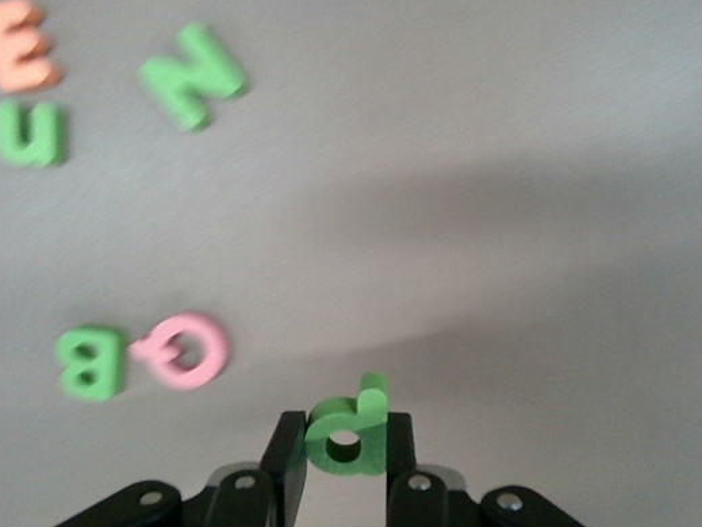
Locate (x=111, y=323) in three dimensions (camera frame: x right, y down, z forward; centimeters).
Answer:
(-10.4, 2.6, 23.2)

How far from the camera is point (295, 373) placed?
234 millimetres

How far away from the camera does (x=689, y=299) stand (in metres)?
0.22

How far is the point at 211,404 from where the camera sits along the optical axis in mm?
237

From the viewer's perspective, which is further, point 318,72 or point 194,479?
point 194,479

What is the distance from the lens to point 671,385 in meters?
0.23

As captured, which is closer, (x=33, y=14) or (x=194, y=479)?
(x=33, y=14)

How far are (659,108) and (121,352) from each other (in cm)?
25.1

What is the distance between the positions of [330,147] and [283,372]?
0.10m

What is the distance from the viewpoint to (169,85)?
21.1 cm

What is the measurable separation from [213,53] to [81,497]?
0.21 meters

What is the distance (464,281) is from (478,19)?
4.25 inches

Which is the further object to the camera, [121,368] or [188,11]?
[121,368]

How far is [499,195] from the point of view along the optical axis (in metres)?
0.22

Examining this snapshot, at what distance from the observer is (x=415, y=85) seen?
21.3cm

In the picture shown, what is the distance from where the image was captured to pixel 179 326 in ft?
0.73

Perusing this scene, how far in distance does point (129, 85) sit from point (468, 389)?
0.633 feet

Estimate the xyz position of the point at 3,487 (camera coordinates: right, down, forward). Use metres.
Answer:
(-0.158, 0.102, 0.246)

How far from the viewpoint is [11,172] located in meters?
0.22

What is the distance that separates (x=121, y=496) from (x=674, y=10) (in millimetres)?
254

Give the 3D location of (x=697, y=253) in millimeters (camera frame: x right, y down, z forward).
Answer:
(152, -4, 221)
